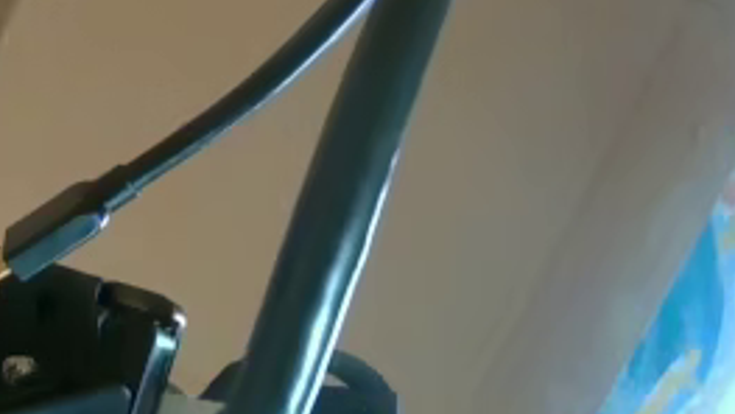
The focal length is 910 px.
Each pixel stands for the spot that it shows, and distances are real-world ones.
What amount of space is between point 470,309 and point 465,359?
6.0cm

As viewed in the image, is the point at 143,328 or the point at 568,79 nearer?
the point at 143,328

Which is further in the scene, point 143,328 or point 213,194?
point 213,194

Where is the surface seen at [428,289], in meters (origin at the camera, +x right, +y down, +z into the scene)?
(0.064, 0.093, 1.039)

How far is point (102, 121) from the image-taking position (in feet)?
3.04

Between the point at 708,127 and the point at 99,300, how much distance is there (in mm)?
989

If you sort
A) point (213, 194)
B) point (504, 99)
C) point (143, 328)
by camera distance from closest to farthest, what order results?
1. point (143, 328)
2. point (213, 194)
3. point (504, 99)

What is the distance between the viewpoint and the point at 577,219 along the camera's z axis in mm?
1080

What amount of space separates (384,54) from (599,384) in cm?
110.7

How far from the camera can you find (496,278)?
106.1 cm

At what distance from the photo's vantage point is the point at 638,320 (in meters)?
1.13

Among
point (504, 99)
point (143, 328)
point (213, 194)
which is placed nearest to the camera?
point (143, 328)

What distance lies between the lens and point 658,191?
43.49 inches

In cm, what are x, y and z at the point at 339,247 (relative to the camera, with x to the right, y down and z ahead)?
(-0.3, 0.3, 7.6)

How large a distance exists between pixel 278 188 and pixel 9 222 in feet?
0.95

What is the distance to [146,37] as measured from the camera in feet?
3.06

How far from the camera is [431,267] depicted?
3.397 feet

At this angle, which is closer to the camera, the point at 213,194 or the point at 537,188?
the point at 213,194

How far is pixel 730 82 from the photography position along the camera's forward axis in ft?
3.63

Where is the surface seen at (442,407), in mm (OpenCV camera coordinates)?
(83, 231, 1066)

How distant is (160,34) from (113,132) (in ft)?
0.37

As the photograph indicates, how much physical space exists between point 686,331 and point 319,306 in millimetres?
3416

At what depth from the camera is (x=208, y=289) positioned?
0.96m
